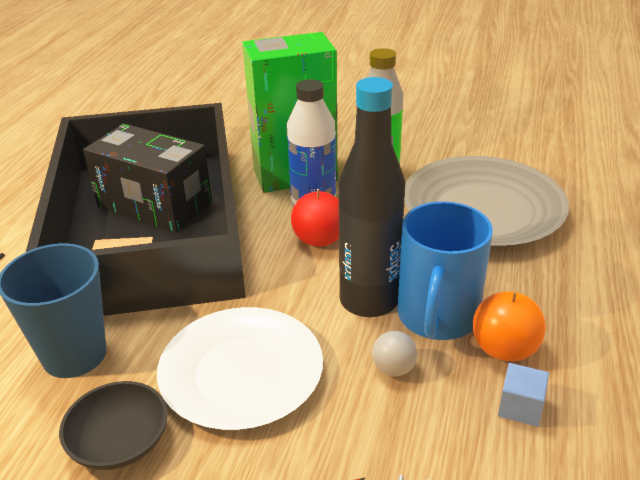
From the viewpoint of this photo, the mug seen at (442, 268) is 61.9 centimeters away.
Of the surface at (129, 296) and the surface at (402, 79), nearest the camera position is the surface at (129, 296).
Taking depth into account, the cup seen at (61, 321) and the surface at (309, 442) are 22.9 centimeters apart.
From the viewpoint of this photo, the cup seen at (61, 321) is 59.5 centimeters away.
